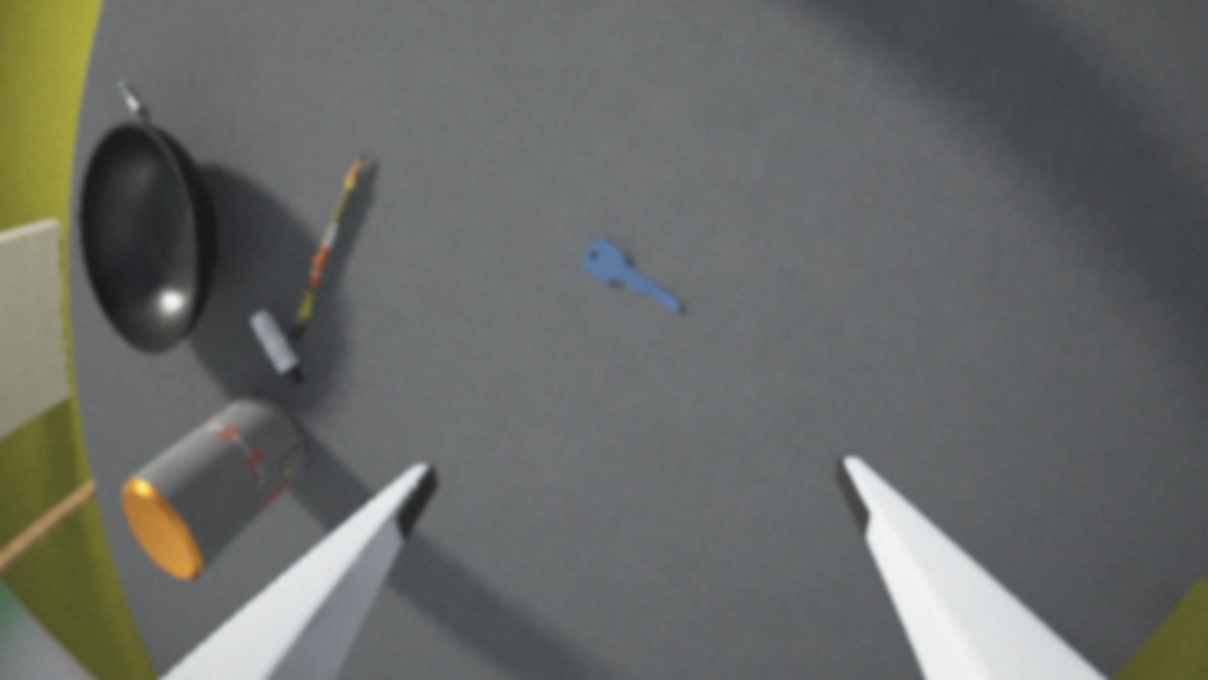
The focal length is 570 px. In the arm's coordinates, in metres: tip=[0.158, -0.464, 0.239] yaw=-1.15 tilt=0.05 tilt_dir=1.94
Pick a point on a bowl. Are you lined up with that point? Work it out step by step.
Bowl: at (146, 236)
Going straight down, the gripper lands at: (664, 305)
Offset right in the image ~ -0.361 m
Offset up in the image ~ 0.057 m
Image right, in the arm's axes = (cos(yaw), sin(yaw)) = (cos(-1.15), sin(-1.15)) = (0.408, -0.913)
Image up, in the arm's axes = (-sin(yaw), cos(yaw)) = (0.913, 0.408)
Move = offset right * image right + offset up * image up = -0.361 * (0.408, -0.913) + 0.057 * (0.913, 0.408) = (-0.095, 0.353) m
New position = tip + move = (0.158, -0.464) + (-0.095, 0.353) = (0.063, -0.111) m
Length of the move = sqrt((-0.095)**2 + 0.353**2) = 0.366 m
Lined up (within 0.02 m)? 0.366 >= 0.02, so no
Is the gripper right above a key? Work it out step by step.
Key: at (615, 269)
Going straight down, the gripper lands at: (664, 305)
Offset right in the image ~ -0.023 m
Offset up in the image ~ 0.019 m
Image right, in the arm's axes = (cos(yaw), sin(yaw)) = (cos(-1.15), sin(-1.15)) = (0.408, -0.913)
Image up, in the arm's axes = (-sin(yaw), cos(yaw)) = (0.913, 0.408)
Move = offset right * image right + offset up * image up = -0.023 * (0.408, -0.913) + 0.019 * (0.913, 0.408) = (0.008, 0.029) m
New position = tip + move = (0.158, -0.464) + (0.008, 0.029) = (0.166, -0.435) m
Length of the move = sqrt(0.008**2 + 0.029**2) = 0.030 m
Lined up (within 0.02 m)? 0.030 >= 0.02, so no
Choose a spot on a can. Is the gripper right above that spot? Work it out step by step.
Can: at (212, 483)
Going straight down, the gripper lands at: (664, 305)
Offset right in the image ~ -0.244 m
Offset up in the image ~ -0.071 m
Image right, in the arm's axes = (cos(yaw), sin(yaw)) = (cos(-1.15), sin(-1.15)) = (0.408, -0.913)
Image up, in the arm's axes = (-sin(yaw), cos(yaw)) = (0.913, 0.408)
Move = offset right * image right + offset up * image up = -0.244 * (0.408, -0.913) + (-0.071) * (0.913, 0.408) = (-0.164, 0.194) m
New position = tip + move = (0.158, -0.464) + (-0.164, 0.194) = (-0.006, -0.270) m
Length of the move = sqrt((-0.164)**2 + 0.194**2) = 0.254 m
Lined up (within 0.02 m)? 0.254 >= 0.02, so no
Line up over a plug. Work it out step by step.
Plug: at (278, 348)
Going straight down, the gripper lands at: (664, 305)
Offset right in the image ~ -0.234 m
Offset up in the image ~ -0.020 m
Image right, in the arm's axes = (cos(yaw), sin(yaw)) = (cos(-1.15), sin(-1.15)) = (0.408, -0.913)
Image up, in the arm's axes = (-sin(yaw), cos(yaw)) = (0.913, 0.408)
Move = offset right * image right + offset up * image up = -0.234 * (0.408, -0.913) + (-0.020) * (0.913, 0.408) = (-0.114, 0.205) m
New position = tip + move = (0.158, -0.464) + (-0.114, 0.205) = (0.044, -0.259) m
Length of the move = sqrt((-0.114)**2 + 0.205**2) = 0.235 m
Lined up before moving (within 0.02 m)? 0.235 >= 0.02, so no
